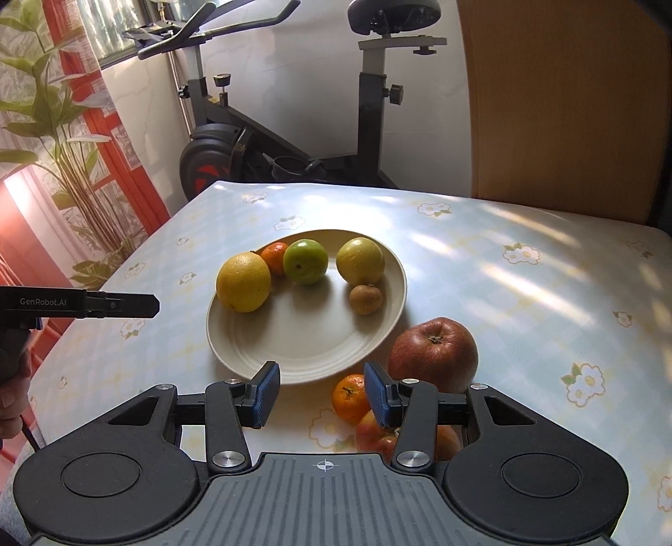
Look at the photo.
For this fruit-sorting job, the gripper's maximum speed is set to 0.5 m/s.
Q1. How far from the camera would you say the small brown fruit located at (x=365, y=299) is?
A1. About 10.8 inches from the camera.

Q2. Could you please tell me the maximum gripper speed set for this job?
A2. The maximum gripper speed is set to 0.5 m/s.

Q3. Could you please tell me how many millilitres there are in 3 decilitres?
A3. There are 300 millilitres in 3 decilitres.

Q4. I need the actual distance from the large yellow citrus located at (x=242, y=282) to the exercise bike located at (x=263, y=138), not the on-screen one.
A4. 29.4 inches or so.

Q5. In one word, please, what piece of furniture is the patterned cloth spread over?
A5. Table

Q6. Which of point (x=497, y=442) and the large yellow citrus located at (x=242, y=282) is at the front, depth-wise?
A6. The closer one is point (x=497, y=442).

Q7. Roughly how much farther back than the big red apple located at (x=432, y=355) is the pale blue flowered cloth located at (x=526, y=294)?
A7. Estimated 2.9 inches.

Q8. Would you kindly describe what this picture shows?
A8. A gripper is positioned over a table with a floral cloth, where several fruits sit on and beside a round plate, with an exercise bike in the background.

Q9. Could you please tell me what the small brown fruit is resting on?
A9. The small brown fruit is resting on the round cream plate.

